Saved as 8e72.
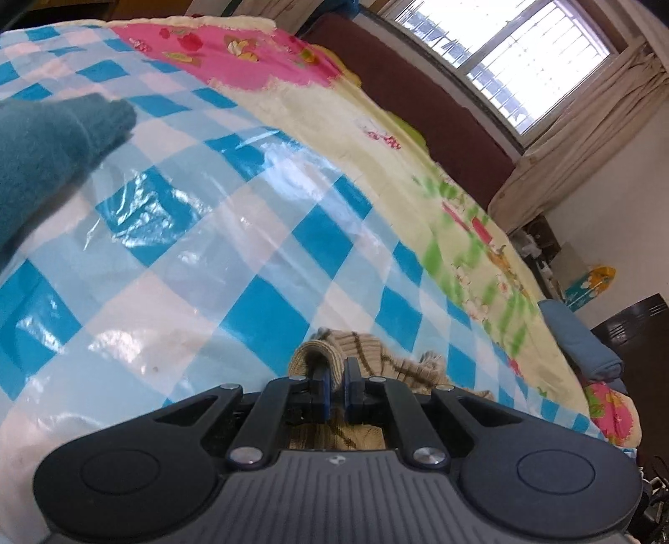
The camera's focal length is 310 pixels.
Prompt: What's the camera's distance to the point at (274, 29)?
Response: 76.2 cm.

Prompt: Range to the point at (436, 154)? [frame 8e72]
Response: 172.0 cm.

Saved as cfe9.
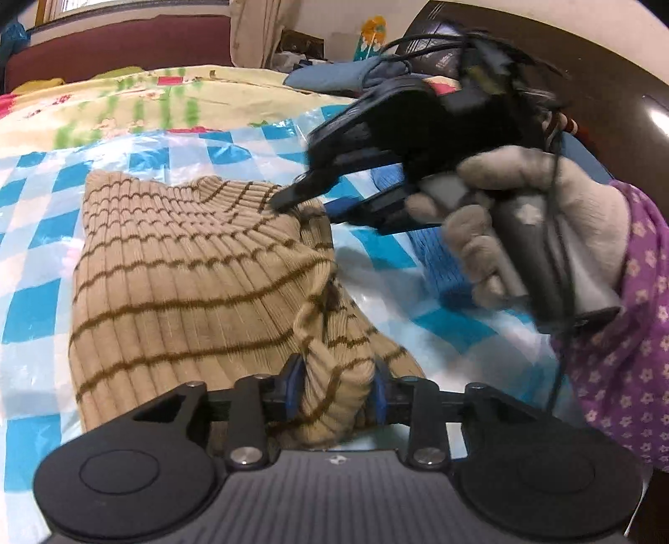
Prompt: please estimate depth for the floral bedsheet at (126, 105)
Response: 39.8 cm.

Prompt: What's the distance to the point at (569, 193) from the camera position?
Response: 10.5 cm.

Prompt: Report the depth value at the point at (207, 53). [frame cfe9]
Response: 136.9 cm.

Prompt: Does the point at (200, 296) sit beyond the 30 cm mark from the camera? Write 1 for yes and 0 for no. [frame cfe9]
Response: 0

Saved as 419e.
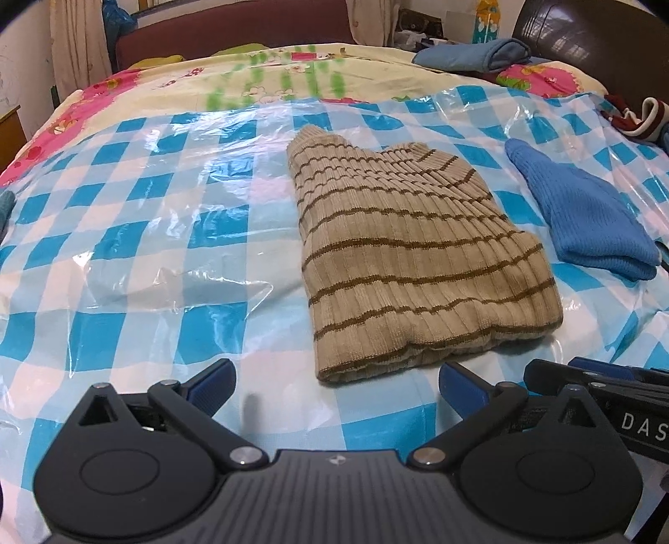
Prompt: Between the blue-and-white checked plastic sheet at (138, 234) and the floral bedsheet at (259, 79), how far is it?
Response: 47.4 cm.

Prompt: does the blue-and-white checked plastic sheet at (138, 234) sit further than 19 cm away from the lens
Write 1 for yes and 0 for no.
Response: 1

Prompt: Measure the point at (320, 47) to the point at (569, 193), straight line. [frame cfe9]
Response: 210.1 cm.

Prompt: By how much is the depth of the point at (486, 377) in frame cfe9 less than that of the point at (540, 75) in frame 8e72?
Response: 127.4 cm.

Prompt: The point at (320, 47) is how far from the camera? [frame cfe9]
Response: 154.8 cm.

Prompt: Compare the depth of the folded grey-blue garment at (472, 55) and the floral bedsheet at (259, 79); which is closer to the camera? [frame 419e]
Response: The floral bedsheet.

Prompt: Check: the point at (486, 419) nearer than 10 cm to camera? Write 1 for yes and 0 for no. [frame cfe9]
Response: 1

